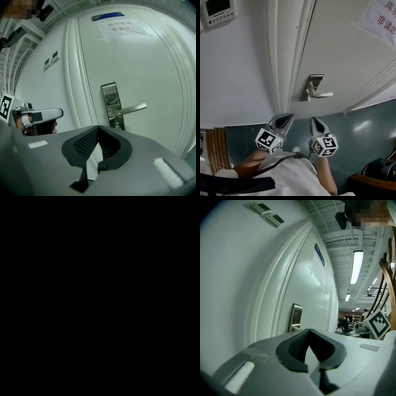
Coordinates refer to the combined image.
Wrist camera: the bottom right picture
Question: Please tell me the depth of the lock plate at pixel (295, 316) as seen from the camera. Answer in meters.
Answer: 0.284m

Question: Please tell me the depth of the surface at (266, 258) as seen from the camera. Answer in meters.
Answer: 0.163m

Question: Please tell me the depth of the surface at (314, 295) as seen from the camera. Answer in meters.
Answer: 0.459m

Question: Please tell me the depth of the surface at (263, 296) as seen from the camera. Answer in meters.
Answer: 0.158m

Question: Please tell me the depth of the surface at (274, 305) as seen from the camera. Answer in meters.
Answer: 0.199m

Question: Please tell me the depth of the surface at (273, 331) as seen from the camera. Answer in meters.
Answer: 0.194m

